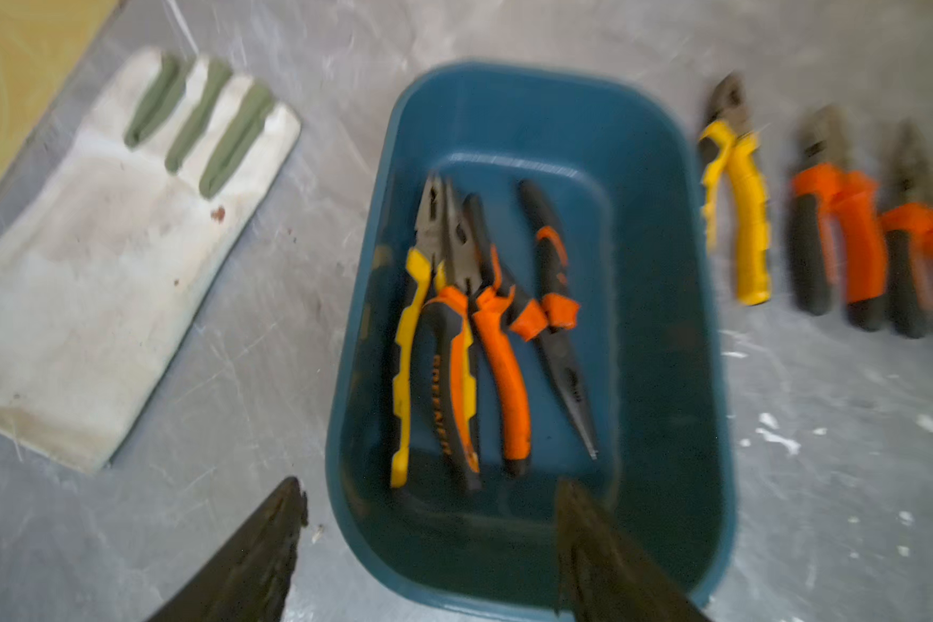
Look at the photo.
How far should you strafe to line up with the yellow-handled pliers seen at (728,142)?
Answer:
21.8 cm to the right
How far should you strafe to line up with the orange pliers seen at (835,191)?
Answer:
28.3 cm to the right
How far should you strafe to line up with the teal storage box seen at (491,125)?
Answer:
4.3 cm to the right
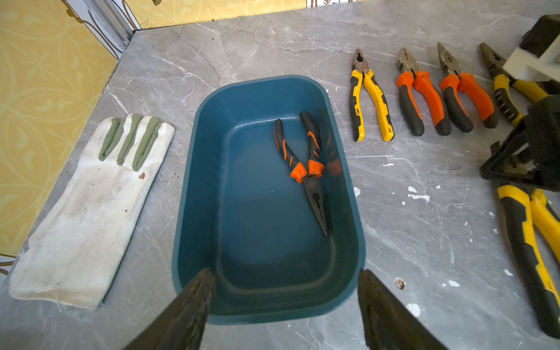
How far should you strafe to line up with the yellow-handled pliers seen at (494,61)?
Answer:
32.8 cm to the right
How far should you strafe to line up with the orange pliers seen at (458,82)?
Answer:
25.2 cm to the right
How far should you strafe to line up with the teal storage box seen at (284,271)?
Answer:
0.3 cm to the right
